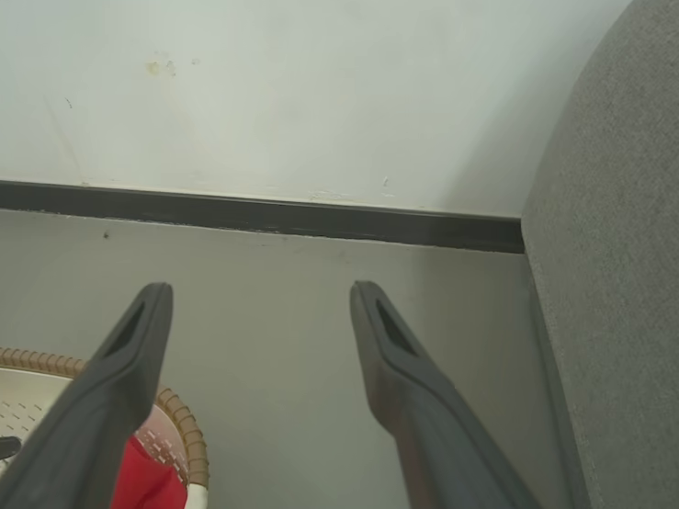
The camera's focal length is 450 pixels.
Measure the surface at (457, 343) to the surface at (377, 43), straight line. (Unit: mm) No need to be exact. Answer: 291 mm
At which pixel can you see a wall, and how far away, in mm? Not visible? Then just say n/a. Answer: (243, 57), 443 mm
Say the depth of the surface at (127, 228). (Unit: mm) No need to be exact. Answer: 592 mm
